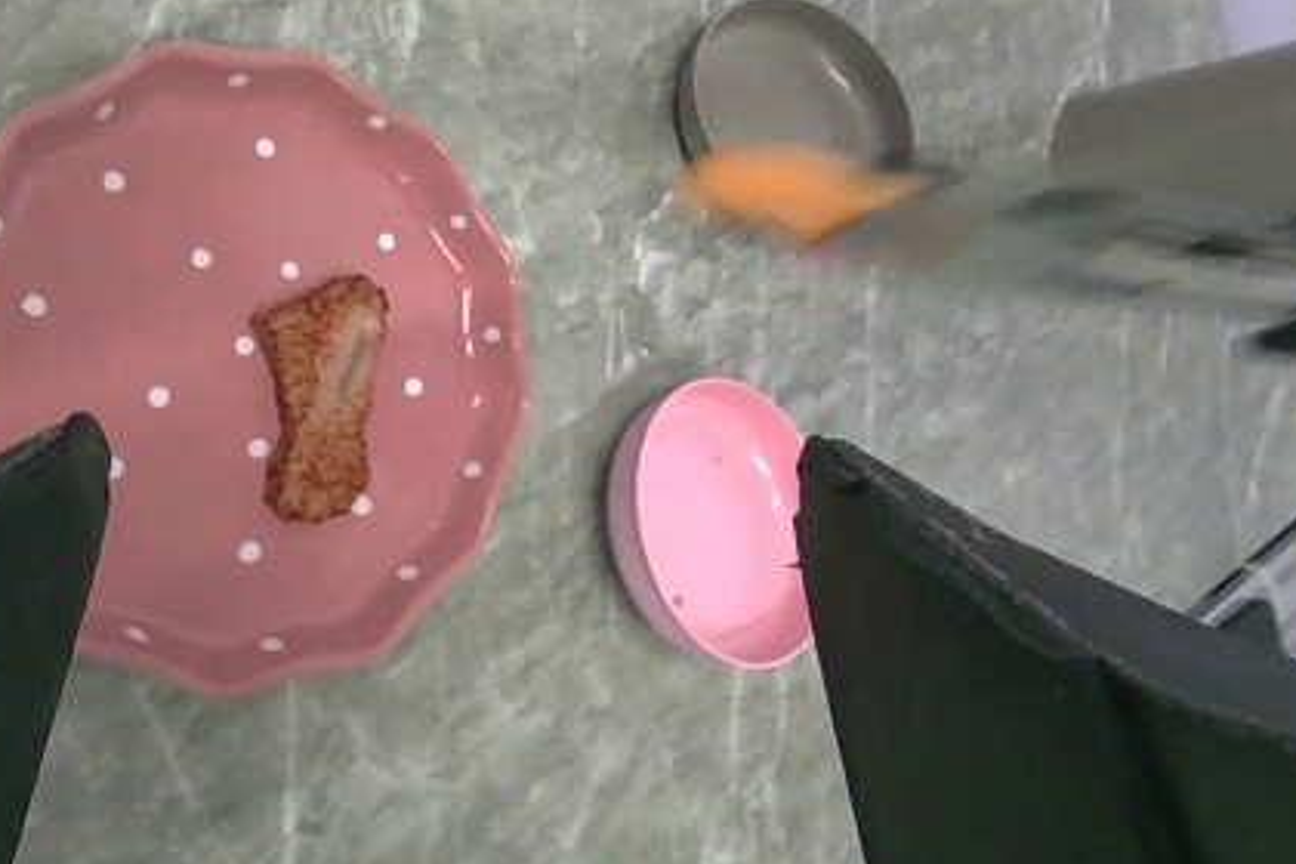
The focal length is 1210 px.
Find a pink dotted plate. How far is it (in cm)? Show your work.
Location: (202, 183)
Endpoints: (25, 112), (430, 602)
Size in pixels = sqrt((430 - 25)^2 + (602 - 112)^2) = 636 px
Real size ≈ 19.4 cm
Depth = focal length * real size / size in pixels = 1210 * 19.4 / 636 = 36.9 cm
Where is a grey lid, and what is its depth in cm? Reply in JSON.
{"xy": [779, 75], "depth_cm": 53.9}
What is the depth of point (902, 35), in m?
0.608
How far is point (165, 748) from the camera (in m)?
0.362
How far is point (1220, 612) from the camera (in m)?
0.735
